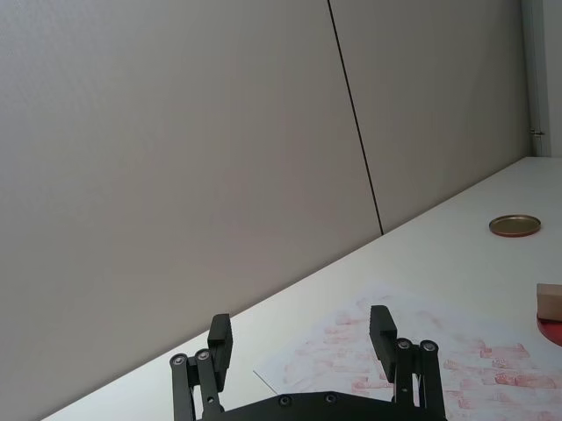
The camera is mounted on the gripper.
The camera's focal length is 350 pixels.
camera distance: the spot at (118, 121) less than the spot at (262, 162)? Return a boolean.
True

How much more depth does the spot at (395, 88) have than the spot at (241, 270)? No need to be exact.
Around 9 centimeters.

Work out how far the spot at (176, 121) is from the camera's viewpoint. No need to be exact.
Around 43 centimeters.

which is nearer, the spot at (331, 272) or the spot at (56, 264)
The spot at (56, 264).

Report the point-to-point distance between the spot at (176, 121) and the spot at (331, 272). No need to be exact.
Around 32 centimeters.

